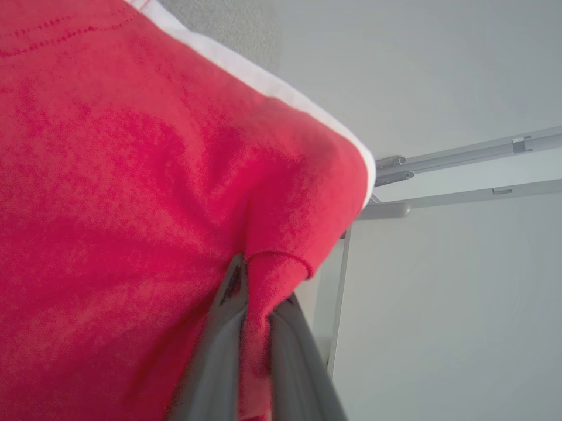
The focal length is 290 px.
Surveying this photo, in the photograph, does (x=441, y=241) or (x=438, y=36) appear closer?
(x=438, y=36)

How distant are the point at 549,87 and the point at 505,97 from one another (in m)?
0.06

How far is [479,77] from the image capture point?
0.54 m

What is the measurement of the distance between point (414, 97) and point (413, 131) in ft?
0.27

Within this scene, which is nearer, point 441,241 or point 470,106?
point 470,106

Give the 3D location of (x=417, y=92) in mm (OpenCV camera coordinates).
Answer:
(255, -223, 589)

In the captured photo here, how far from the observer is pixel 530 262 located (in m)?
0.59

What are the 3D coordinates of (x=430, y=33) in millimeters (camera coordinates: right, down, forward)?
(236, -282, 498)

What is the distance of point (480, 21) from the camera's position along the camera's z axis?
1.540ft

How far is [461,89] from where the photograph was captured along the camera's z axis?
56.4 centimetres

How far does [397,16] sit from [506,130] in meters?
0.31

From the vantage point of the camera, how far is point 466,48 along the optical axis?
1.661ft

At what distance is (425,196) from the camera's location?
31.38 inches

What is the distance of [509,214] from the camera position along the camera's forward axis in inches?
25.65

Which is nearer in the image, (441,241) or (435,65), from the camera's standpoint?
(435,65)

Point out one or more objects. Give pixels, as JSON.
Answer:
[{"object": "garment", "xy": [81, 205]}]

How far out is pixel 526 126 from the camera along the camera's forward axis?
57.6cm

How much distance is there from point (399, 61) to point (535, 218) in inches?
16.38
